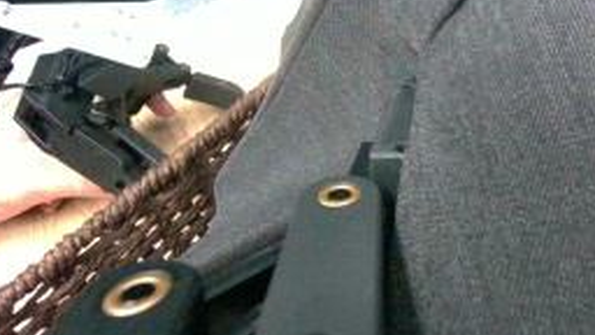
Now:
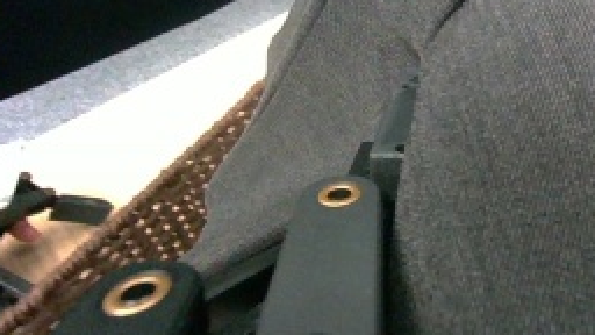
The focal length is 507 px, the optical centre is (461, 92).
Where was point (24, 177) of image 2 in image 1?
[161, 49]
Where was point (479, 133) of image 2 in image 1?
moved
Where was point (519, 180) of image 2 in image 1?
moved
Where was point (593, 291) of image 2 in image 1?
moved
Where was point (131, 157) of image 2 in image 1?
[259, 44]
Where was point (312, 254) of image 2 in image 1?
on the gripper
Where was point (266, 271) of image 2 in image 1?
on the gripper
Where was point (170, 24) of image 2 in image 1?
out of view
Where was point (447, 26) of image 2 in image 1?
moved
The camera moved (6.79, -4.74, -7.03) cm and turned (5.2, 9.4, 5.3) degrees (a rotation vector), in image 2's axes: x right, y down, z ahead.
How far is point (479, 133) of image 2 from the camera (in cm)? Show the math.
Match in image 1: it moved, so can't triangulate
Depth ≈ 7.0 cm
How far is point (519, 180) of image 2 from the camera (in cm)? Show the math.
Match in image 1: it moved, so can't triangulate
Depth ≈ 6.6 cm
